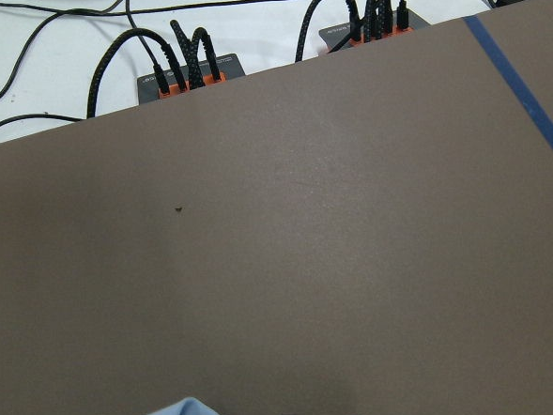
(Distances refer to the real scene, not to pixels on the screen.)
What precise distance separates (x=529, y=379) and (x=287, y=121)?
18.2cm

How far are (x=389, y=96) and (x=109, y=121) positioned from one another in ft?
0.57

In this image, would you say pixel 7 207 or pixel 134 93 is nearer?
pixel 7 207

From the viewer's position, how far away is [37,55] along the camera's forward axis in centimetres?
44.2

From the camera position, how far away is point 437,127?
25.6 cm

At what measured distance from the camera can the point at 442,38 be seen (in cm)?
28.8

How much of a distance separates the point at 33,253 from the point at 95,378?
0.08m

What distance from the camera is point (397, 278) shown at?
0.710 feet

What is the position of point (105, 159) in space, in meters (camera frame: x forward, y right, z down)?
(0.256, -0.100, -0.028)

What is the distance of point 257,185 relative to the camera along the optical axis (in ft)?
0.80

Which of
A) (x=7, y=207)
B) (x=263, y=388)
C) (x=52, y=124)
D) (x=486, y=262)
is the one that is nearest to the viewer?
(x=263, y=388)

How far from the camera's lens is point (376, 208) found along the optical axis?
23.4cm

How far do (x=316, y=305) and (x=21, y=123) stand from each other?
0.34 metres

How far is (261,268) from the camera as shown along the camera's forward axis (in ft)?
0.73

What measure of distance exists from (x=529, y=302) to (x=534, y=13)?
20.7 centimetres

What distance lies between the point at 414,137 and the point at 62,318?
0.699 ft

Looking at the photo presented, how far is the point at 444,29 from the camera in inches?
11.47

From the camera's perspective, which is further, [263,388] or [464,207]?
[464,207]

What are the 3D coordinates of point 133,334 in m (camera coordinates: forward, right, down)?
(0.210, -0.069, 0.061)

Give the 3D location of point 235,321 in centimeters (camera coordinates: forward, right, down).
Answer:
(21.1, -2.0, 5.5)

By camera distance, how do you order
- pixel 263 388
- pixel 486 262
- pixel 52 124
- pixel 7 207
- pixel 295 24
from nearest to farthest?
pixel 263 388
pixel 486 262
pixel 7 207
pixel 52 124
pixel 295 24

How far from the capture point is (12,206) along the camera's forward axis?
0.802 feet

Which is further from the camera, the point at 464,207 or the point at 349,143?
the point at 349,143
